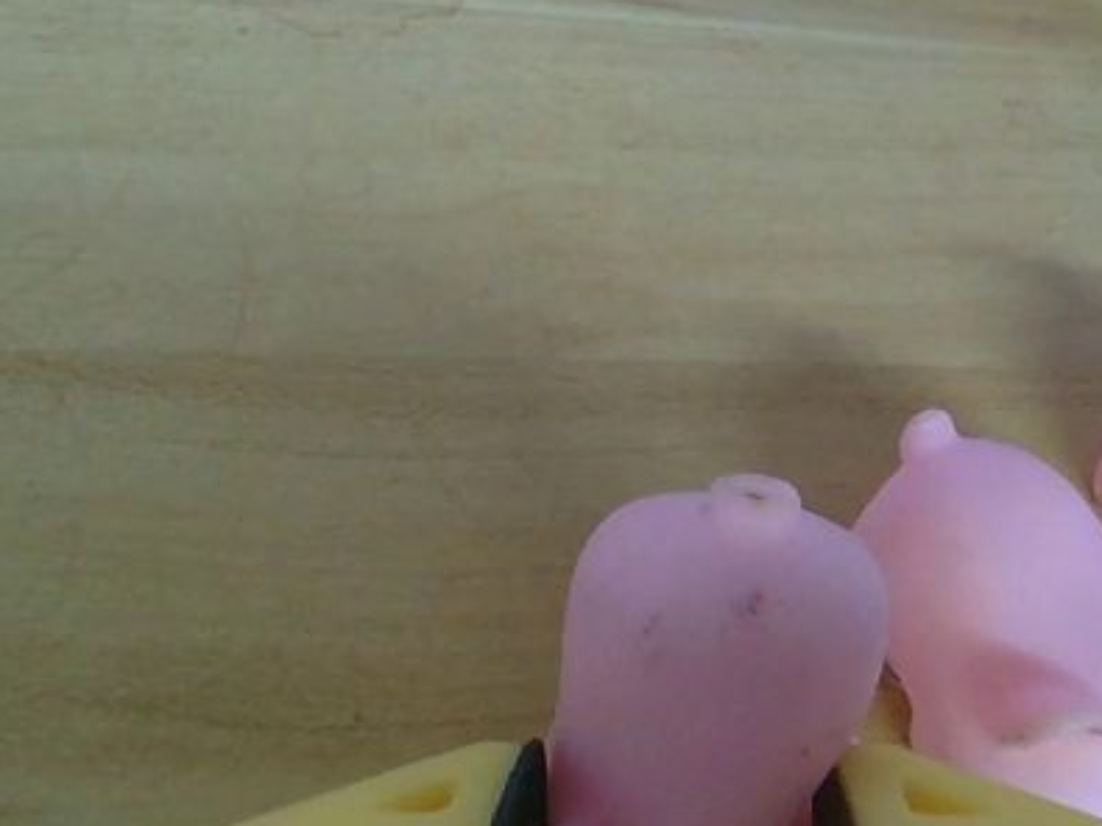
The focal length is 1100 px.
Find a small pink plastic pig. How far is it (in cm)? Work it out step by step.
Pixel: (726, 632)
Edges: (556, 719), (827, 771)
Size in pixels = √((827 − 556)² + (771 − 719)²) = 276 px
Actual size ≈ 2.2 cm
Depth = focal length × actual size / size in pixels = 1100 × 2.2 / 276 = 8.8 cm
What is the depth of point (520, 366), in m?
0.145
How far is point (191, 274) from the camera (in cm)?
14.2
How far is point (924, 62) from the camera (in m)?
0.196
